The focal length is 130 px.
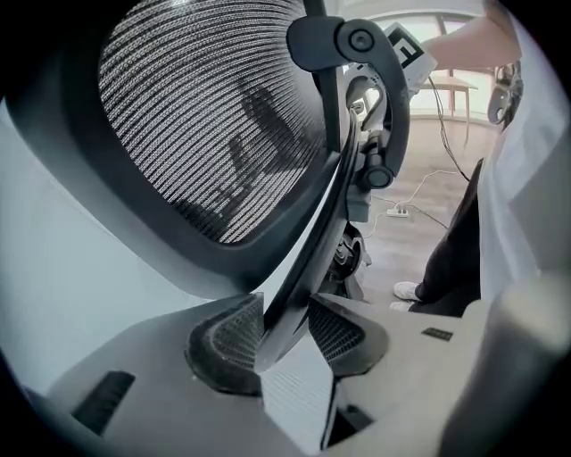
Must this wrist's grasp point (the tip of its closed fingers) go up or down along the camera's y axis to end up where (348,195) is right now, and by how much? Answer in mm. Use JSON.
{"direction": "up", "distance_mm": 84}

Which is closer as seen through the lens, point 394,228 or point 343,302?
point 343,302

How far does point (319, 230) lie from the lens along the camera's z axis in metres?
0.108

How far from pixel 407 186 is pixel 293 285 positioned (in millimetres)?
1584

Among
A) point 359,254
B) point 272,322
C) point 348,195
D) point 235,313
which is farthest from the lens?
point 359,254

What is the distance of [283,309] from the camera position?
92 mm

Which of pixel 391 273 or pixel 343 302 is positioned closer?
pixel 343 302

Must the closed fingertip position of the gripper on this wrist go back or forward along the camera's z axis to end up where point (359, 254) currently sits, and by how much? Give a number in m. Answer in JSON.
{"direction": "forward", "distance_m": 0.241}

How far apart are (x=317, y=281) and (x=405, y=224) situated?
47.94 inches

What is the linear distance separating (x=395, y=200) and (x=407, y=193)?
157 millimetres

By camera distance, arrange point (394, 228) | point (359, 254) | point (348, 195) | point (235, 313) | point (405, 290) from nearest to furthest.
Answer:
point (235, 313)
point (348, 195)
point (359, 254)
point (405, 290)
point (394, 228)

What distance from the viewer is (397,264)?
0.786 metres

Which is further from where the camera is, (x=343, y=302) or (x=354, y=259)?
(x=354, y=259)

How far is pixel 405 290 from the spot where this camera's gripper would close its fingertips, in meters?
0.997

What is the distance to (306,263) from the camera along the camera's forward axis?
0.332ft

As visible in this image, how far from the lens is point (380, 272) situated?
32.72 inches

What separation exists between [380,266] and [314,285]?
103.0 centimetres

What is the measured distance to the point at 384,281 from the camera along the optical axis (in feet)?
2.579

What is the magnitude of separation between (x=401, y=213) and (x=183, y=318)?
1.347m

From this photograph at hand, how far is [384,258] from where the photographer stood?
0.861 meters

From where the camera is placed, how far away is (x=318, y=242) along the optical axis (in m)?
0.106

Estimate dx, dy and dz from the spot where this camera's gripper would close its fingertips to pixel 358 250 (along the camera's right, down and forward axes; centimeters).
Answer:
(19.6, 1.1, 24.3)

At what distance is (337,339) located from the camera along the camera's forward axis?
0.064m

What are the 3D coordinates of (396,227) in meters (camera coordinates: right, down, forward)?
(0.896, -0.004, 0.918)

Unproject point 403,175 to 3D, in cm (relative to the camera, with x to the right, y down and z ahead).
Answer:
(123.5, -55.2, 110.1)

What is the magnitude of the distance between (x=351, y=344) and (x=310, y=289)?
0.177 ft

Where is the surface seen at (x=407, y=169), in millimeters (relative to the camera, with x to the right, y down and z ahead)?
(1312, -637, 1102)
